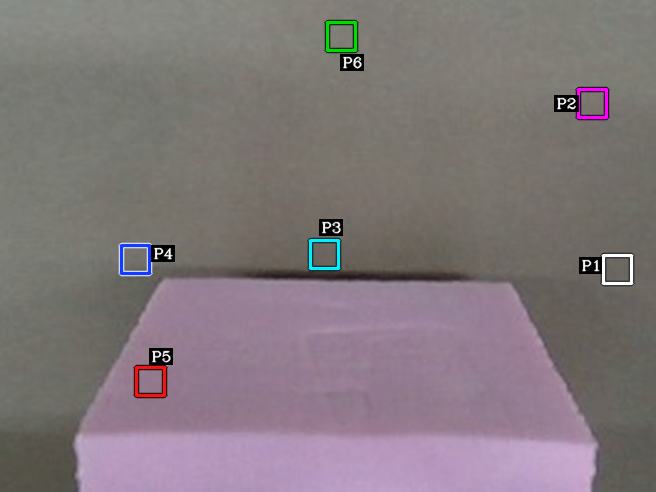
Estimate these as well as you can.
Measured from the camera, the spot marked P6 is 17.4 centimetres away.
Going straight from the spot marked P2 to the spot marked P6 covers 4.8 centimetres.
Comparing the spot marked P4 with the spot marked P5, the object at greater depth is the spot marked P4.
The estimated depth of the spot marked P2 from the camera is 17.5 centimetres.
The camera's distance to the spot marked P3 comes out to 18.4 centimetres.
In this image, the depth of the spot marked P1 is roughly 18.3 centimetres.
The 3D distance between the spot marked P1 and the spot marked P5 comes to 10.0 centimetres.
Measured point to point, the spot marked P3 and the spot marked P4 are 3.6 centimetres apart.
